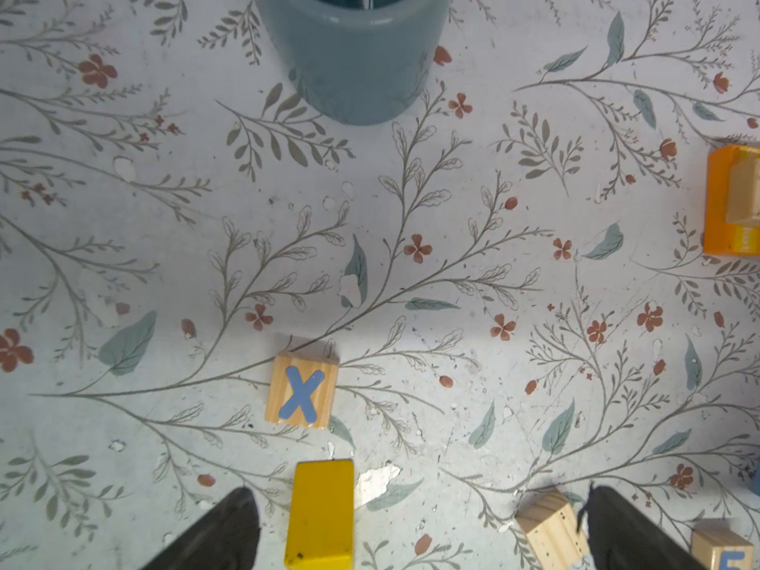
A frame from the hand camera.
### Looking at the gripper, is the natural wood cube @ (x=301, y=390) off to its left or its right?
Left

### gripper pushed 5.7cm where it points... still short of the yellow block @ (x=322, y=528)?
No

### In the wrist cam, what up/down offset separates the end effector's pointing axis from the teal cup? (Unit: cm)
Up: 10.7cm

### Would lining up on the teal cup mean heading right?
No

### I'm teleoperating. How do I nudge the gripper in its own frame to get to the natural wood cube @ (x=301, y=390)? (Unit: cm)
Left: 5.8cm, down: 2.1cm and forward: 7.4cm

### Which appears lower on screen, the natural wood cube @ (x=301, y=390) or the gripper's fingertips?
The gripper's fingertips

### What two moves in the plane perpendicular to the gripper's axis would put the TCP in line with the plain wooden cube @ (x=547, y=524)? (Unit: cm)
Right: 6.7cm and down: 9.5cm

